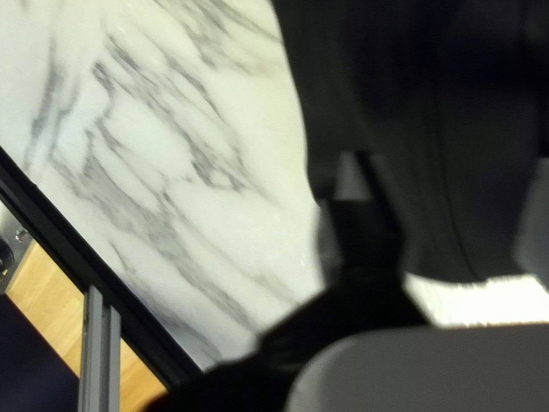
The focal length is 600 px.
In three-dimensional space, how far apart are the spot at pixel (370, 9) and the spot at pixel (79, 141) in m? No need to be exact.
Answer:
0.19 m
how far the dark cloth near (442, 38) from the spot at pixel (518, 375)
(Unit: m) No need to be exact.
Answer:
Straight line: 0.16 m.
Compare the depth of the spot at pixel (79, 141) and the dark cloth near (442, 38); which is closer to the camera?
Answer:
The dark cloth near (442, 38) is closer to the camera.
